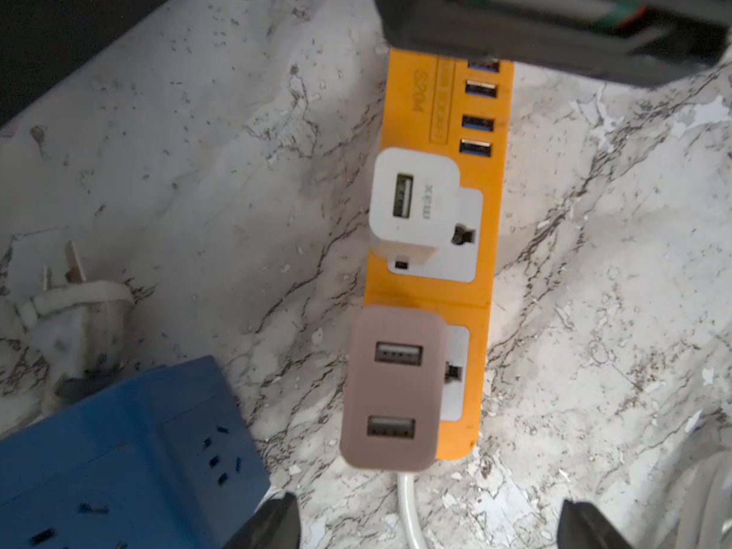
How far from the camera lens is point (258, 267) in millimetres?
187

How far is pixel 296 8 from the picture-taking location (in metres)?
0.19

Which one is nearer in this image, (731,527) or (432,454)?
(432,454)

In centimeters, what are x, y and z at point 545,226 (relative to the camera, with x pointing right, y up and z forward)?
(8.6, 2.1, 18.1)

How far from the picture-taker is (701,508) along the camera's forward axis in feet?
0.52

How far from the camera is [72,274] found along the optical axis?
184 mm

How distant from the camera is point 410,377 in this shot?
0.11 m

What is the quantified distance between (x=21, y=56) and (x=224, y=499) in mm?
159

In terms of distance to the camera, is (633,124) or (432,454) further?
(633,124)

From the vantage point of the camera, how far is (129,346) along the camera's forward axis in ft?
0.62

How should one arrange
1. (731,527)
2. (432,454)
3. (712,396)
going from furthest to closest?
(712,396)
(731,527)
(432,454)

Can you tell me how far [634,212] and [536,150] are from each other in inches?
2.22

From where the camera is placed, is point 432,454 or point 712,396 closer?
point 432,454

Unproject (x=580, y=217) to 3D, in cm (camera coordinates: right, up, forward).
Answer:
(10.4, 2.6, 18.1)

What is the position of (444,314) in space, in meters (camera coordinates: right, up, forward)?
(0.031, -0.015, 0.149)

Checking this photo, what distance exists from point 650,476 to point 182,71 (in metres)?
0.28

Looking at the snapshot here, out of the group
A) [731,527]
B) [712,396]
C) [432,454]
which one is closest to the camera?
[432,454]

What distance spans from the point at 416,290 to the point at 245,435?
0.302 ft

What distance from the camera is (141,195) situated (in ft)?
0.63

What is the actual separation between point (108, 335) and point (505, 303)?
0.16 metres

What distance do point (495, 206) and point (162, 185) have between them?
0.14 m

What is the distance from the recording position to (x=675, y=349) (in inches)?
6.87

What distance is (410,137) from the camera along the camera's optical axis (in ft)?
0.50
